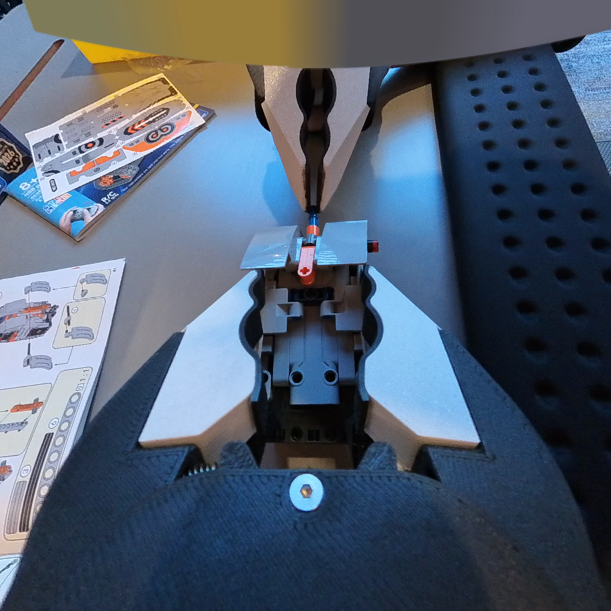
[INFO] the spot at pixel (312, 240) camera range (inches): 6.1
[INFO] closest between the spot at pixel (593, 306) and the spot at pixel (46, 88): spot at pixel (593, 306)
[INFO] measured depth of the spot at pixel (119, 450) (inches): 2.5
